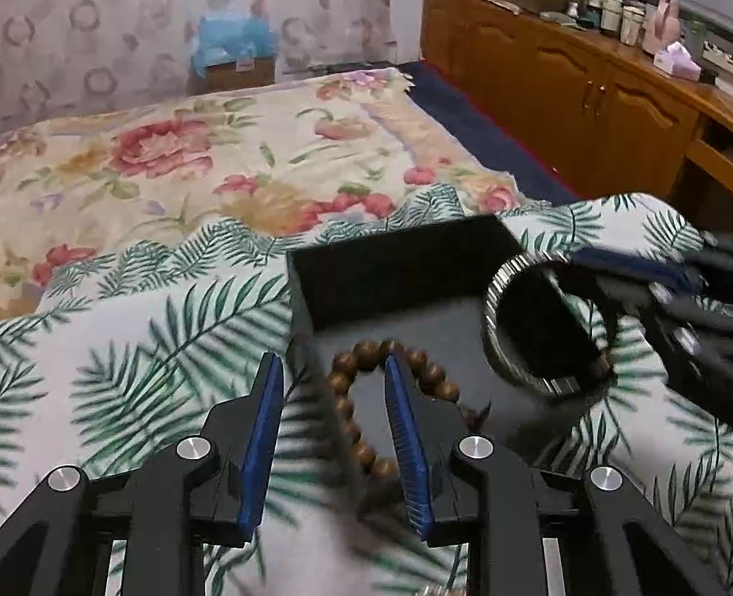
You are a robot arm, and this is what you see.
> Need depth of the surface at (293, 430) from the camera.
0.21 metres
> Tell me the distance from the viewpoint to the surface at (186, 93).
1.70 metres
> please estimate depth for the surface at (334, 29)
1.76 metres
> The surface at (673, 330) and the surface at (63, 94): which of them is farther from the lens?
The surface at (63, 94)
> is the surface at (376, 98) further away than 0.53 metres from cam
Yes
